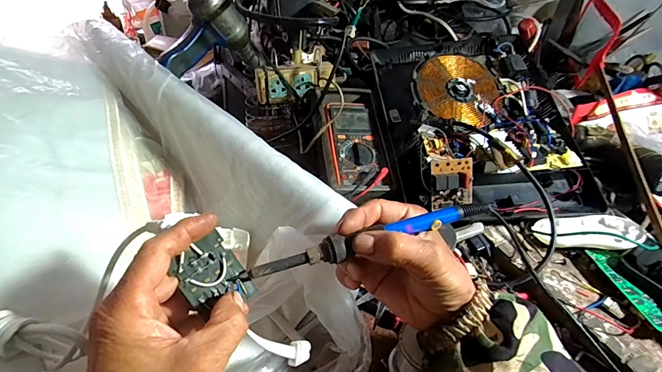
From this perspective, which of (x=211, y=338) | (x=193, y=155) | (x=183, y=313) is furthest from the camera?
(x=193, y=155)

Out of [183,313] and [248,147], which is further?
[248,147]

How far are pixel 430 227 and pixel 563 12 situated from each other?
0.68 metres

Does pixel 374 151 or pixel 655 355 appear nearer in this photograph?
pixel 655 355

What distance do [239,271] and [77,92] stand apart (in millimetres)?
359

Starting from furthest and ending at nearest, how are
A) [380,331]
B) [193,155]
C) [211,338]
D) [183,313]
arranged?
[193,155] → [380,331] → [183,313] → [211,338]

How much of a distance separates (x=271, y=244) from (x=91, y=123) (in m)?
0.28

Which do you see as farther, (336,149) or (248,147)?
(336,149)

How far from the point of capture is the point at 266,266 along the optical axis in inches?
10.42

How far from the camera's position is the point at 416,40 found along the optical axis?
85.6cm

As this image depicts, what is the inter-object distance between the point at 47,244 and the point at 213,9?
364 millimetres

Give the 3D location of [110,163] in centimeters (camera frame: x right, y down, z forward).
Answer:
(-24.8, -2.5, 40.7)

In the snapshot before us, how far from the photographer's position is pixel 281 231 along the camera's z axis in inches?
13.27

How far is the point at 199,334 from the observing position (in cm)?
21.6

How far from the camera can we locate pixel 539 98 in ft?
1.95

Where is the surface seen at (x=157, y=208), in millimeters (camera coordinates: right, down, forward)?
(-199, 25, 418)

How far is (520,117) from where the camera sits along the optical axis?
0.58 m

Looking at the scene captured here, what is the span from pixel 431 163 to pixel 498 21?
0.53m

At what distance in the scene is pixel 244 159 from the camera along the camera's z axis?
0.40m

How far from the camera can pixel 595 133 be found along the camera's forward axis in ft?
2.06

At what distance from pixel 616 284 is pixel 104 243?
546mm

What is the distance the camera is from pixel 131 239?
0.895 ft

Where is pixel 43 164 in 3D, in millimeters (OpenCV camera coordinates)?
(-285, -22, 358)
